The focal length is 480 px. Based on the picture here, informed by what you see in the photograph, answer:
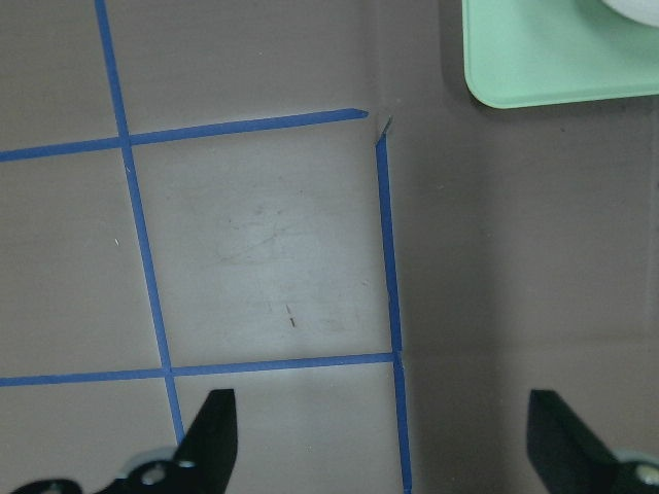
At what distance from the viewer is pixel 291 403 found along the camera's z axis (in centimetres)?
50.8

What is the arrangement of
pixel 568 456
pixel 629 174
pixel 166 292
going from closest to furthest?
pixel 568 456 → pixel 629 174 → pixel 166 292

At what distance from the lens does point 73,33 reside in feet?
1.440

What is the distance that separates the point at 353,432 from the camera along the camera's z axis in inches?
20.11

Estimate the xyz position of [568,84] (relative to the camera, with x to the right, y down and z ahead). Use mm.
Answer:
(202, -142, 420)

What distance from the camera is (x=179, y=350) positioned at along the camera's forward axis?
50.4 cm

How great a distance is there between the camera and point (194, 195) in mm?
466

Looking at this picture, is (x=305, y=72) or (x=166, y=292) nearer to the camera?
(x=305, y=72)

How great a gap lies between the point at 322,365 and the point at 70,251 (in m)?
0.282

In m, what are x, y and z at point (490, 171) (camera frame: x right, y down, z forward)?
(0.140, -0.069, 0.441)

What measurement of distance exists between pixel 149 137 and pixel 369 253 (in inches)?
9.31

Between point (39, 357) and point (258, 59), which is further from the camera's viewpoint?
point (39, 357)

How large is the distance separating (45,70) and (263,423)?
0.410 m

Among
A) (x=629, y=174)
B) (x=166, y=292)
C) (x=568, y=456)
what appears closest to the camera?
(x=568, y=456)

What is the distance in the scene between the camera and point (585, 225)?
1.460ft

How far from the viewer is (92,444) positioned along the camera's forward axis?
1.768ft

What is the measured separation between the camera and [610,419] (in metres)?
0.485

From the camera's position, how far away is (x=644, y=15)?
1.315 feet

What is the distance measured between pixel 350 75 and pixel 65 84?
0.879ft

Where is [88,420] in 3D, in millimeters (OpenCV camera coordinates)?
(-277, 193, 532)

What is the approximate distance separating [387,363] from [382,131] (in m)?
0.231

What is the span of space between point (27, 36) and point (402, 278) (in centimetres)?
41.7

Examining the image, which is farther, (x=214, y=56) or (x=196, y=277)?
(x=196, y=277)
